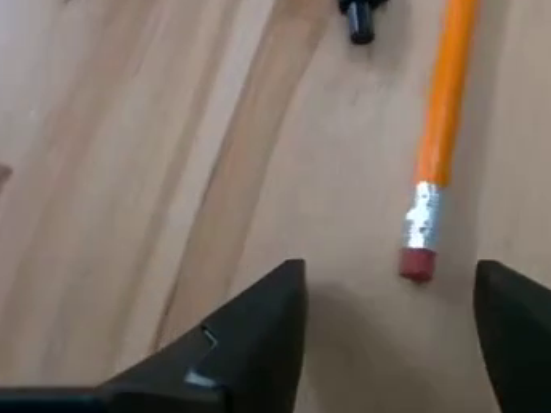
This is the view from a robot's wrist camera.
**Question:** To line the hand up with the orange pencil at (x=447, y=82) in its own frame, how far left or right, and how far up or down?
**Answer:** 1.2 cm to the right, then 3.9 cm up

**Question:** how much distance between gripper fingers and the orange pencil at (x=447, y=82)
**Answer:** 5.0 cm

